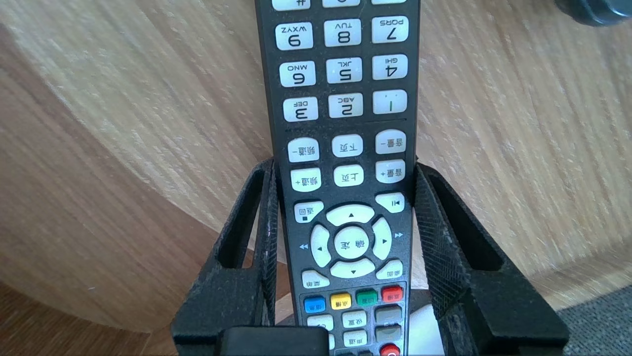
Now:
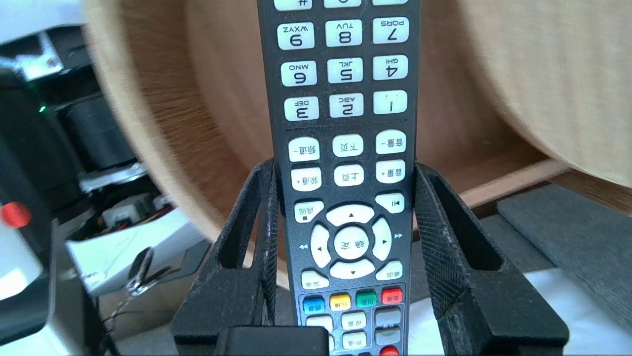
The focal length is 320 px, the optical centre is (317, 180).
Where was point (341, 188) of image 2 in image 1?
moved
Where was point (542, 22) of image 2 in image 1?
[204, 105]
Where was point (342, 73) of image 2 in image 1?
moved
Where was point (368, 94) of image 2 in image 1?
moved
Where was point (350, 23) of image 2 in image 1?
moved
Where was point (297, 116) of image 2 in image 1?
moved
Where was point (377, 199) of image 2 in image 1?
moved
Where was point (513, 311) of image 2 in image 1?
on the gripper
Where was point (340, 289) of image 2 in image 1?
moved
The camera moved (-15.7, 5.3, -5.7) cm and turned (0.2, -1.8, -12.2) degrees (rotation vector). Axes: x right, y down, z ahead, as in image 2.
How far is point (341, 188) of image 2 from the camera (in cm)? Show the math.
Same point in image 1: it moved, so can't triangulate
Depth ≈ 11.0 cm
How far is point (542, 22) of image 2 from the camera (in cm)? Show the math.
Same point in image 1: (204, 105)
Lens distortion: small
Without the rotation = (204, 105) rotated by (-0.2, 1.8, 12.2) degrees = (233, 86)
Shift in x = 233 − 542 = -309 px
Pixels from centre = 233 − 317 = -84 px
Depth = (focal length × move right − pixels from centre × move ahead) / shift = (320 × (-15.7) − (-84) × (-5.7)) / (-309) = (-5024 − 478.8) / (-309) = -5502.8 / (-309) = 17.8 cm
